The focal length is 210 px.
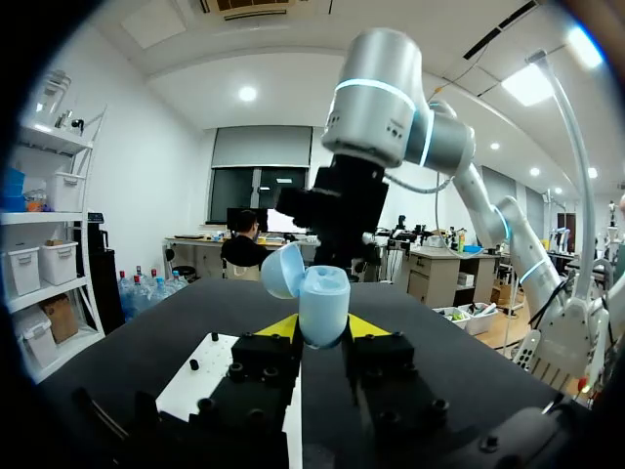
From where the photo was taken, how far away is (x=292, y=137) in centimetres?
286.7

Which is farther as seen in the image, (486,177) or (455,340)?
(486,177)

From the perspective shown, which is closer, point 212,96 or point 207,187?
point 212,96

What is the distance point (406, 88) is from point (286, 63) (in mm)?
2051

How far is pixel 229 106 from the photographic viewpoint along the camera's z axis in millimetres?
2128

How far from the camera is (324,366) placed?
0.246 meters

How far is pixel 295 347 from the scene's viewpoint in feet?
0.281

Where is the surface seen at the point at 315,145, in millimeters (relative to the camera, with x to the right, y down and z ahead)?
(-86, -1416, 2888)

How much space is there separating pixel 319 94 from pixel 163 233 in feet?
8.384

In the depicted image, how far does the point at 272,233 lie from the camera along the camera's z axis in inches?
99.92

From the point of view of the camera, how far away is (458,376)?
0.617 ft

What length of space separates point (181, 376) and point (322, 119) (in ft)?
10.152

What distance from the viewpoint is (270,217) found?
8.294 feet

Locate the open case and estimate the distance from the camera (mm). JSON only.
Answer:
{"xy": [322, 296], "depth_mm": 93}

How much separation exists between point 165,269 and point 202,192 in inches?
52.46

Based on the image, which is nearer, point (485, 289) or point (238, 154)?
point (485, 289)

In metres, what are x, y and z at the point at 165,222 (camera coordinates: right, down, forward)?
(-1.982, -0.209, 2.059)

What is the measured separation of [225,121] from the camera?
2504 millimetres
